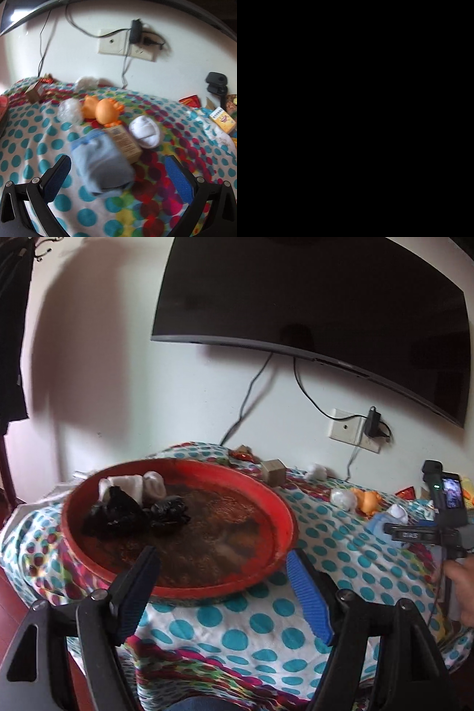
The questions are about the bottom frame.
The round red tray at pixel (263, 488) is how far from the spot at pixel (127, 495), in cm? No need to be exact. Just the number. 23
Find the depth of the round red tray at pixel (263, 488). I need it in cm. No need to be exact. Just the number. 39
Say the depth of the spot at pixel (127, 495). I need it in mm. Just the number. 243
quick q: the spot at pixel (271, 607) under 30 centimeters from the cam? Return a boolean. true
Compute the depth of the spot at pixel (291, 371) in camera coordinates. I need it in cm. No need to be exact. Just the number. 56
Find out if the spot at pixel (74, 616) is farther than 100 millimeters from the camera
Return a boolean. false
